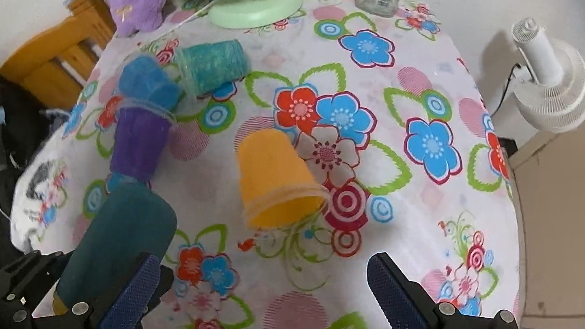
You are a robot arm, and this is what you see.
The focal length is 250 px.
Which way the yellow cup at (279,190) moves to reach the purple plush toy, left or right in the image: left.
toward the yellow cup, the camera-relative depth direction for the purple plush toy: closer
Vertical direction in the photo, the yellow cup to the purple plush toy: up.
